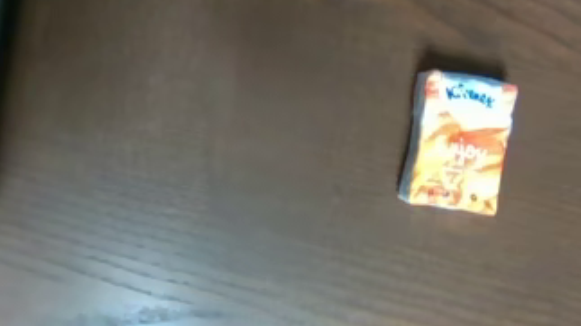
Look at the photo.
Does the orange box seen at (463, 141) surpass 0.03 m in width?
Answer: yes
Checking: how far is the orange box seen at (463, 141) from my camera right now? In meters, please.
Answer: 0.31 m
